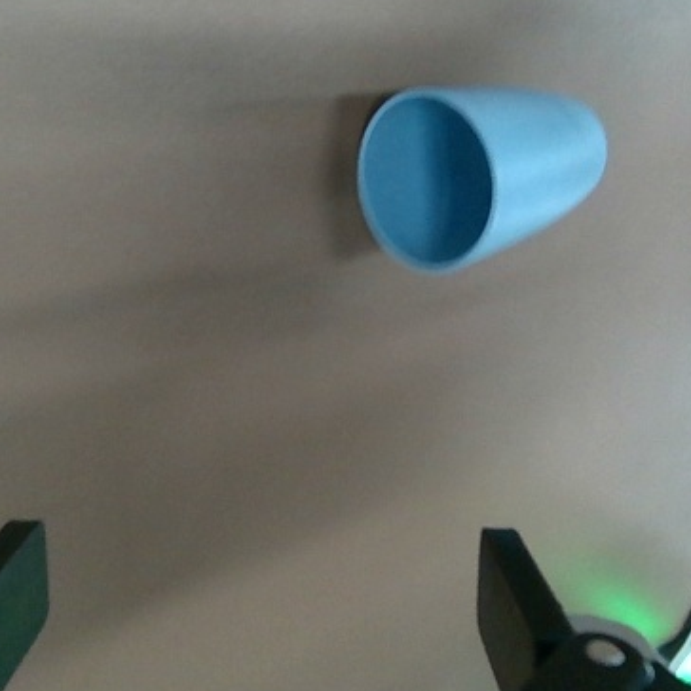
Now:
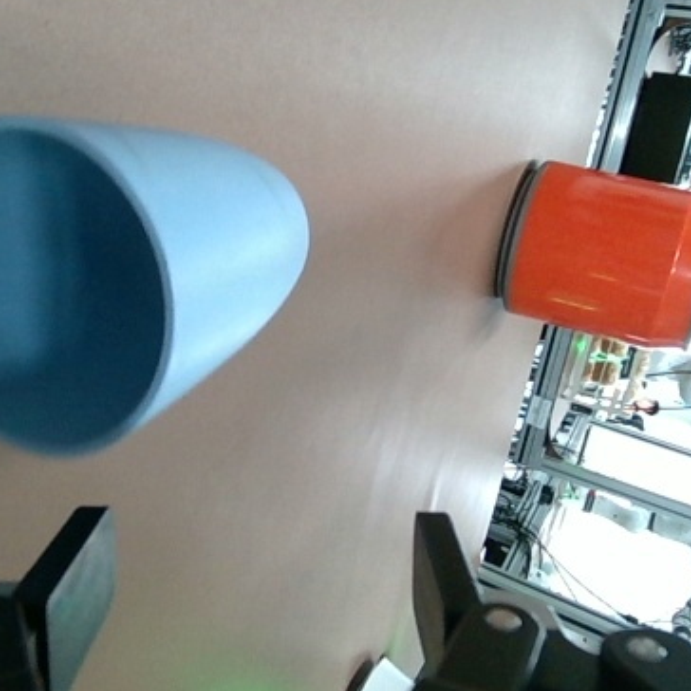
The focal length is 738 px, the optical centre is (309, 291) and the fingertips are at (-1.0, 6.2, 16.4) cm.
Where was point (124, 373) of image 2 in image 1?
[469, 228]
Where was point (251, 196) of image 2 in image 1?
[558, 124]
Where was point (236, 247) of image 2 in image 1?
[544, 156]
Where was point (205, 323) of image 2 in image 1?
[521, 203]
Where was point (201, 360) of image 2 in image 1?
[517, 223]
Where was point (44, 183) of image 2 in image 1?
[430, 125]
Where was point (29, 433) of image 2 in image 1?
[418, 254]
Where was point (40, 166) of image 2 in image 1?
[428, 116]
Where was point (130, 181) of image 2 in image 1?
[474, 120]
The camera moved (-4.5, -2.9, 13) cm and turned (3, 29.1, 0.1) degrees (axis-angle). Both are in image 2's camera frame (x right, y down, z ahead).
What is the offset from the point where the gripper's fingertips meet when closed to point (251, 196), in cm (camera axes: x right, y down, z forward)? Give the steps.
Same point in image 1: (558, 124)
Lens distortion: small
Without the rotation = (558, 124) rotated by (-3, -29.1, -0.1) degrees = (172, 170)
Disparity in x = 172 - 251 = -79 px
Pixels from centre = 172 - 309 = -137 px
Depth = (focal length × move right - pixels from centre × move ahead) / disparity = (738 × (-4.5) - (-137) × 13) / (-79) = (-3321 - (-1781)) / (-79) = -1540 / (-79) = 19.5 cm
Right of the camera = (x - centre x) × depth / focal length = (251 - 309) × 19.5 / 738 = -1.5 cm
Down from the camera = (y - centre y) × depth / focal length = (196 - 291) × 19.5 / 738 = -2.5 cm
Offset = (right, down, depth) - fingertips = (-1.5, -2.5, 19.5) - (-1.0, 6.2, 16.4) = (-0.5, -8.7, 3.1) cm
Is that point where the fingertips would close? no
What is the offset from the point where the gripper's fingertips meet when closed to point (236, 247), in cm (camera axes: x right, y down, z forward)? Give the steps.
Same point in image 1: (544, 156)
Lens distortion: small
Without the rotation = (544, 156) rotated by (-3, -29.1, -0.1) degrees = (159, 199)
Disparity in x = 159 - 236 = -77 px
Pixels from centre = 159 - 309 = -150 px
Depth = (focal length × move right - pixels from centre × move ahead) / disparity = (738 × (-4.5) - (-150) × 13) / (-77) = (-3321 - (-1950)) / (-77) = -1371 / (-77) = 17.8 cm
Right of the camera = (x - centre x) × depth / focal length = (236 - 309) × 17.8 / 738 = -1.8 cm
Down from the camera = (y - centre y) × depth / focal length = (247 - 291) × 17.8 / 738 = -1.1 cm
Offset = (right, down, depth) - fingertips = (-1.8, -1.1, 17.8) - (-1.0, 6.2, 16.4) = (-0.8, -7.3, 1.4) cm
Is that point where the fingertips would close? no
